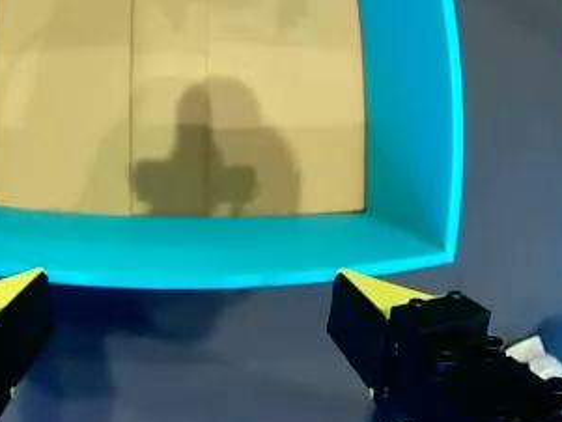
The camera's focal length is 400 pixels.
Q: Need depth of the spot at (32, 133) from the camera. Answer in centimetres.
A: About 29.1 centimetres.
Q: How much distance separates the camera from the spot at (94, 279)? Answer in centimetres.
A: About 19.9 centimetres.
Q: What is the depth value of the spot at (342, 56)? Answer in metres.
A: About 0.341 metres.
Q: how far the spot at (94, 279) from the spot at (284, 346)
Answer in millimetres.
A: About 242 millimetres.
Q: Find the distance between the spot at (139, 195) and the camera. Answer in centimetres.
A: About 32.4 centimetres.
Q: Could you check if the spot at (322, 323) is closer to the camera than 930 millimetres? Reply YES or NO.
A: YES.
